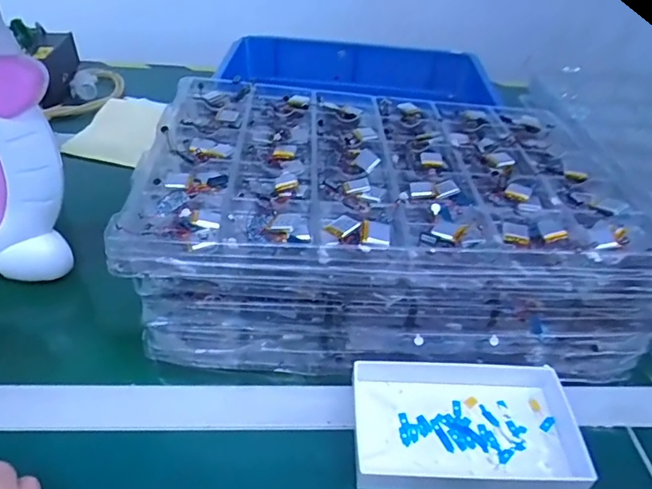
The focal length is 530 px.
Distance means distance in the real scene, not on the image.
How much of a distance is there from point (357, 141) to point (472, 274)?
0.195 metres

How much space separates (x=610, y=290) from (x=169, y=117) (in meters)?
0.439

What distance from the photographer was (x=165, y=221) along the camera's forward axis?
42.0 centimetres

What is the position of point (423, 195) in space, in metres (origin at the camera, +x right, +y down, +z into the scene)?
(0.088, -0.045, 0.474)

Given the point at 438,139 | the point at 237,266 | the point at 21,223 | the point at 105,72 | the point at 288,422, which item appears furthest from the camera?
the point at 105,72

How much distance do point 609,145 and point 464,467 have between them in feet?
1.395

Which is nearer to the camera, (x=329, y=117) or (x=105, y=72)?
(x=329, y=117)

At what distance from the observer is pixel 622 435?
0.445 m

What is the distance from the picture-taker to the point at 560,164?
0.553m

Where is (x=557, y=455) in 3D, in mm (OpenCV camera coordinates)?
(184, 168, 421)

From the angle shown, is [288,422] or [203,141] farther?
[203,141]

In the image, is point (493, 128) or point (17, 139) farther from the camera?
point (493, 128)

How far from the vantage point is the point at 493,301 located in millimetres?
426

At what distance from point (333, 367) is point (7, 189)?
33.5 centimetres

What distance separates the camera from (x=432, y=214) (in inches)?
17.52

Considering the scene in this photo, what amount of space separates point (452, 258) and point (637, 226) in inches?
7.11

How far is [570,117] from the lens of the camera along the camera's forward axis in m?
0.711

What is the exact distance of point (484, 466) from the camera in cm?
41.2

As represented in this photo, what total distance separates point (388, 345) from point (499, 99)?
505mm

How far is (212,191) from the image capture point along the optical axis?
0.453 meters

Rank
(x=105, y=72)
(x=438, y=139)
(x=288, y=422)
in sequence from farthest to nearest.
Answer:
(x=105, y=72)
(x=438, y=139)
(x=288, y=422)

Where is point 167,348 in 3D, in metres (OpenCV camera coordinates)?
(-0.134, 0.088, 0.447)

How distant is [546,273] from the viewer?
1.343 feet
